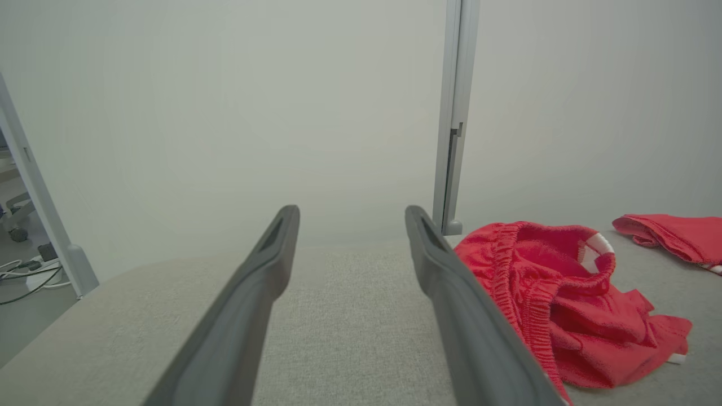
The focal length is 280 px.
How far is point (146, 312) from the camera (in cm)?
31.8
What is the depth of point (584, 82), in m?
0.632
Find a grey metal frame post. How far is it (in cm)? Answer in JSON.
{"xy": [74, 260], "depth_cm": 71.7}
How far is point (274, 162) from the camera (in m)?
0.658
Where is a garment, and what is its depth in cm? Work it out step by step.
Location: (595, 339)
Endpoints: (524, 222), (640, 378)
Span in pixels = sqrt((640 - 524)^2 + (378 - 222)^2) = 194 px
Actual span ≈ 15.1 cm
Distance from the camera = focal length * actual span / span in pixels = 280 * 15.1 / 194 = 21.8 cm
